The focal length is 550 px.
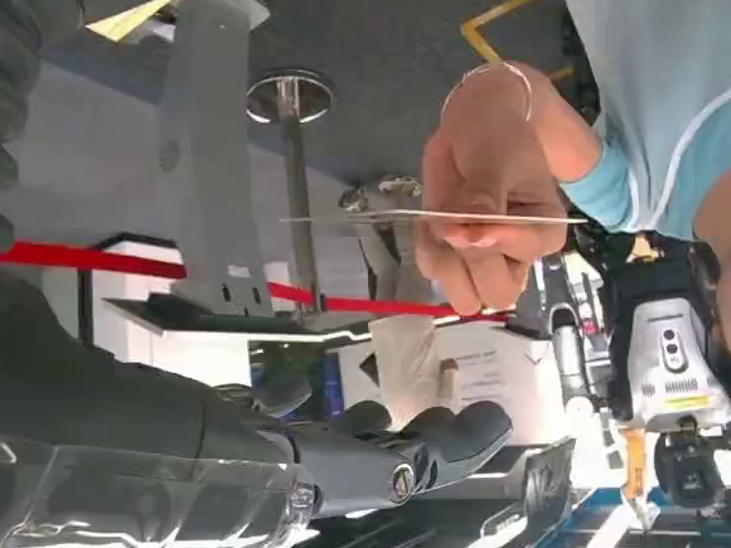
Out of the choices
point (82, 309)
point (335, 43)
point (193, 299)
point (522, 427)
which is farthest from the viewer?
point (522, 427)

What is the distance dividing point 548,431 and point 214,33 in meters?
7.200

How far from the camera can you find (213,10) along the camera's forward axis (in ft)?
5.227

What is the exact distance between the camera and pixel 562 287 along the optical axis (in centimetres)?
183.0

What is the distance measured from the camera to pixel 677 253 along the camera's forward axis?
1699 mm

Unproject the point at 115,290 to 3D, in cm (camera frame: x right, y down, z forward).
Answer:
(-162.7, 10.8, 358.5)

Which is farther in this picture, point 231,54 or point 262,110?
point 262,110

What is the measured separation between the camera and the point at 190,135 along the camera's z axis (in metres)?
1.463

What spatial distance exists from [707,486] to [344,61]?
1917 millimetres

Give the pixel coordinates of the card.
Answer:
[373, 216]

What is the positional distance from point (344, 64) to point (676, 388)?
1.590m

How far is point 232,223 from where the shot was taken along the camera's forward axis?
1.482 metres

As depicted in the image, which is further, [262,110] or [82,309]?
[82,309]

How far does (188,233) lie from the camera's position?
1.434 metres

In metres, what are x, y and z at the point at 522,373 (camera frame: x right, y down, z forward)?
(2.265, 1.436, 7.784)

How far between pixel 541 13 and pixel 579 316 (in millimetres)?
1069

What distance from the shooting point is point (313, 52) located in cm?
198.0

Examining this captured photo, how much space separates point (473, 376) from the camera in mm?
8156
